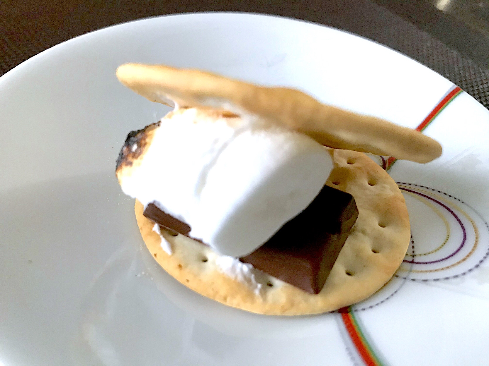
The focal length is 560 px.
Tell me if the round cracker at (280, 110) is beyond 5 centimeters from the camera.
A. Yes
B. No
A
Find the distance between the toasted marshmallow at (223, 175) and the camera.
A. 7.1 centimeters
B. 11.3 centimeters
B
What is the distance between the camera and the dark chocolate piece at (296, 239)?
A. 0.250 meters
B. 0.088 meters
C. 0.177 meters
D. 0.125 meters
D
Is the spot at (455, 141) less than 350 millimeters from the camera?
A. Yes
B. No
A
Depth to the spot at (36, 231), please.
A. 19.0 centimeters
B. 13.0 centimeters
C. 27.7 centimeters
B
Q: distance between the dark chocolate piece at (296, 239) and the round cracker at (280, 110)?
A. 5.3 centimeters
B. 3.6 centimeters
B
